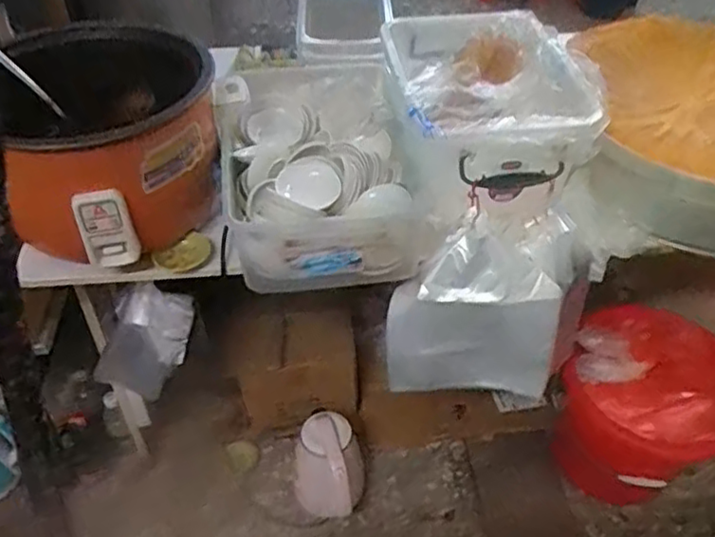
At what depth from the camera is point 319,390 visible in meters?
1.685

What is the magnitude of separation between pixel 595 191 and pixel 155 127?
2.181ft

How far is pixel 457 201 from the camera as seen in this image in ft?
3.191

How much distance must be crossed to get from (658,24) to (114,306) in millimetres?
1155

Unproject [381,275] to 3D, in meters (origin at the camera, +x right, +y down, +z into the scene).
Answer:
(0.035, 0.010, 0.974)

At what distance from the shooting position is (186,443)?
5.431ft

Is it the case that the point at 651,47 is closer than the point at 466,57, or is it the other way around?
the point at 466,57

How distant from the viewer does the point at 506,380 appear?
111.7 centimetres

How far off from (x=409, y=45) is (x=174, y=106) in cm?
44.7

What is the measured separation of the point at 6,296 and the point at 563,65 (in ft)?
2.997

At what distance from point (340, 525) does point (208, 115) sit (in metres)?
1.003

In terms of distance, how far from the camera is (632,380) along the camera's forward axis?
55.09 inches

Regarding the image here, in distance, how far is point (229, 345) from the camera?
1577mm

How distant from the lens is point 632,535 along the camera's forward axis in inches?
59.94

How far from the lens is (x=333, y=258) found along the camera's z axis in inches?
36.61

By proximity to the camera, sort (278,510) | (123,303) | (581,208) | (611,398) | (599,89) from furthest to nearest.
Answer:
(278,510) → (611,398) → (123,303) → (581,208) → (599,89)

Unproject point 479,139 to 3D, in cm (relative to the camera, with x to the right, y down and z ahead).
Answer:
(16.4, -17.3, 91.3)

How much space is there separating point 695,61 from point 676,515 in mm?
1005

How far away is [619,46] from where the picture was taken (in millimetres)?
1280

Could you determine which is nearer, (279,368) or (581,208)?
(581,208)

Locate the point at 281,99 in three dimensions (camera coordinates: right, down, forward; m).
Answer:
(-0.133, -0.295, 1.178)

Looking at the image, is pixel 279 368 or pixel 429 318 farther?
pixel 279 368

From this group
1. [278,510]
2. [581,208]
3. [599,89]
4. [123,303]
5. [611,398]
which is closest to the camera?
[599,89]
